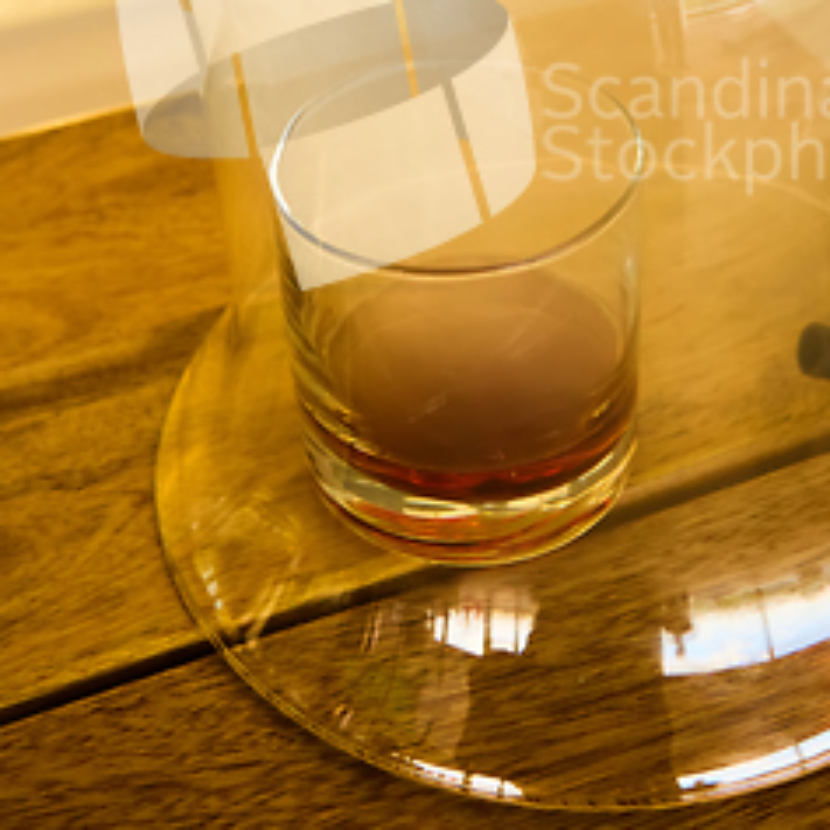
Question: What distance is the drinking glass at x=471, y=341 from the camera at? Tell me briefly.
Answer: Around 55.2cm.

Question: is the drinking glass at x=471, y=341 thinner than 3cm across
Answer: no

